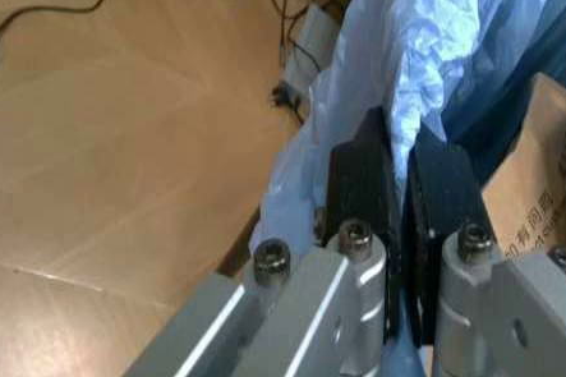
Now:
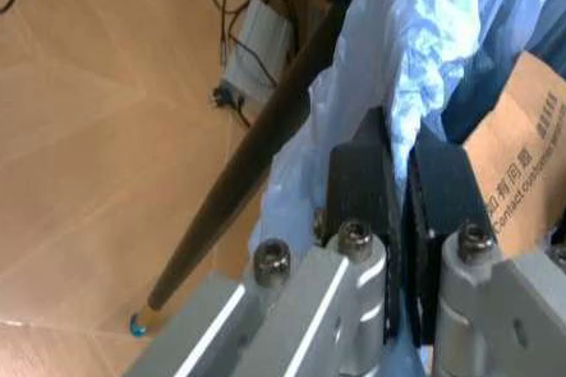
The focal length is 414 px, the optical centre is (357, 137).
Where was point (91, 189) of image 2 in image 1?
[162, 174]
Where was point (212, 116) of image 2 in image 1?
[271, 114]
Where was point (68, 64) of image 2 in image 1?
[145, 59]
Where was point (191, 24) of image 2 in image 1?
[253, 27]
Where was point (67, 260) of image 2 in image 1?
[140, 236]
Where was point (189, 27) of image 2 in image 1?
[252, 30]
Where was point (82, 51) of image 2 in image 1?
[158, 48]
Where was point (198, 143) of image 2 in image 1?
[258, 139]
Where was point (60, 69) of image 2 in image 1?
[139, 63]
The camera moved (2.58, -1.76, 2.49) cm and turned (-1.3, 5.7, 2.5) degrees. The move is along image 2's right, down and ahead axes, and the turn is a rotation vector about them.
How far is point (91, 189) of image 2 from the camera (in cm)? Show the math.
Same point in image 1: (162, 174)
Lens distortion: small, but non-square pixels can throw off triangulation
Depth ~ 80.4 cm
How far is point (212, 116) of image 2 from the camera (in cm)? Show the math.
Same point in image 1: (271, 114)
Lens distortion: small
Corrected for the turn = (271, 114) rotated by (1.3, -5.7, -2.5) degrees = (226, 109)
Shift in x = 226 - 212 = 14 px
Pixels from centre = 226 - 357 = -131 px
Depth = (focal length * move right - pixels from centre * move ahead) / shift = (414 * 2.58 - (-131) * 2.49) / 14 = (1068.12 - (-326.19)) / 14 = 1394.31 / 14 = 99.6 cm
